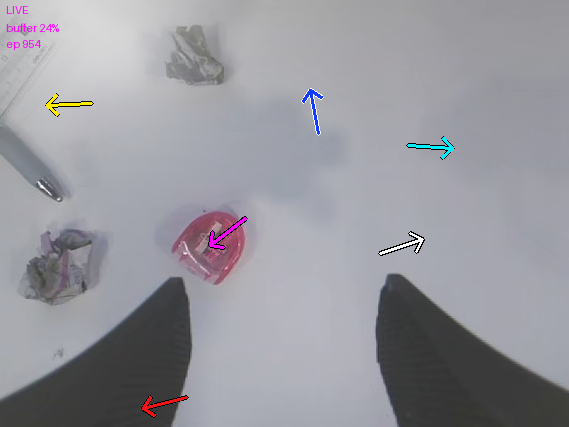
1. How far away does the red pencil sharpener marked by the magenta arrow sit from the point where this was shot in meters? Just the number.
0.258
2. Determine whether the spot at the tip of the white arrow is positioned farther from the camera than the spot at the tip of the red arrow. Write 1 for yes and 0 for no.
1
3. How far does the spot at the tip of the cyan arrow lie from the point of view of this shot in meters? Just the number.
0.279
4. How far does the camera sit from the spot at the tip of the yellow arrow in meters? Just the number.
0.268
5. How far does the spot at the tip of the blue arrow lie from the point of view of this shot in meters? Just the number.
0.276
